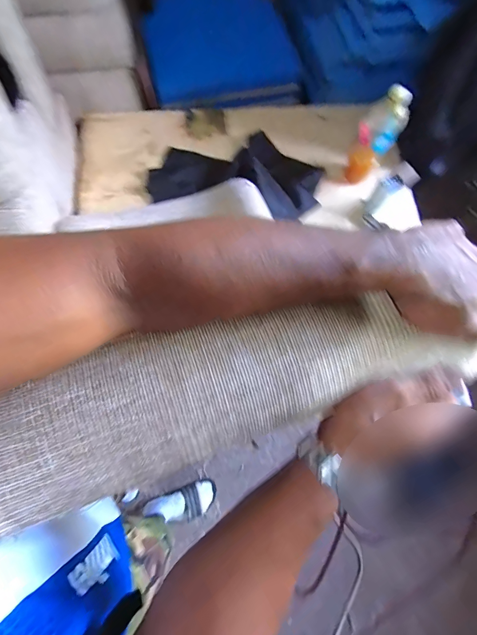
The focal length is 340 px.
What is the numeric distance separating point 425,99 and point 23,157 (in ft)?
3.10

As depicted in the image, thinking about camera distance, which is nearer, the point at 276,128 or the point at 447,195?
the point at 276,128

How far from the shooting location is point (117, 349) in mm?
264

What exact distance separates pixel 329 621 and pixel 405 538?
0.35 metres

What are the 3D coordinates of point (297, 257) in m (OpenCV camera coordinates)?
(0.042, -0.043, 0.237)

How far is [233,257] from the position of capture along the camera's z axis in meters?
0.23

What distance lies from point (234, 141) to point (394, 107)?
0.47 meters

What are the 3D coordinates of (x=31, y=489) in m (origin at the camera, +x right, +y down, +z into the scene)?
(-0.145, 0.120, 0.235)

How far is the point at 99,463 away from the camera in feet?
0.80

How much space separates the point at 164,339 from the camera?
26.7cm

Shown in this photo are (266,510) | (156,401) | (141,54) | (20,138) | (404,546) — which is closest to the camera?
(156,401)

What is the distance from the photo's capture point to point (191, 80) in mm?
1101

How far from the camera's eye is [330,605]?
1.05m

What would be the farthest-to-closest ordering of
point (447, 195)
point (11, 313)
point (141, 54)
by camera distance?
1. point (447, 195)
2. point (141, 54)
3. point (11, 313)

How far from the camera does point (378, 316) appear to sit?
28.8 centimetres

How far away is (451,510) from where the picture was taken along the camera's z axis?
106.8 cm

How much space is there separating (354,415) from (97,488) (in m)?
0.20

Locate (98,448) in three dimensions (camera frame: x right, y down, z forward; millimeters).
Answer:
(-102, 95, 243)

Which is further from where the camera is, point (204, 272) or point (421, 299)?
point (421, 299)

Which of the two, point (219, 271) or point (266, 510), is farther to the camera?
point (266, 510)

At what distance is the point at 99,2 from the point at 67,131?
31.9 centimetres

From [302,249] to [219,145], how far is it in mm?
876

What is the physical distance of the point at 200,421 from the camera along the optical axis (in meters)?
0.26
